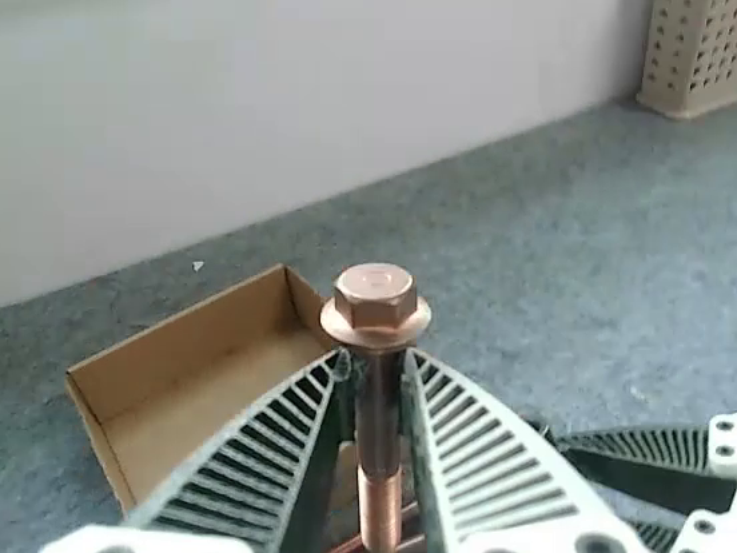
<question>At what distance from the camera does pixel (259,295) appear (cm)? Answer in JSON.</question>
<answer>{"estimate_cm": 41.3}</answer>
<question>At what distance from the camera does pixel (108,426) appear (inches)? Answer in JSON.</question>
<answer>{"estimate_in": 15.2}</answer>
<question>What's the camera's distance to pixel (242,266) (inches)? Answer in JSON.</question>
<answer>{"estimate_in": 19.5}</answer>
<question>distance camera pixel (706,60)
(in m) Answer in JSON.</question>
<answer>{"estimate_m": 0.575}</answer>
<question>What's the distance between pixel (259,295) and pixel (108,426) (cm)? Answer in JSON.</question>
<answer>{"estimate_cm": 12.4}</answer>
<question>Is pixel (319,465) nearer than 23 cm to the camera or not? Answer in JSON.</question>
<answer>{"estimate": true}</answer>
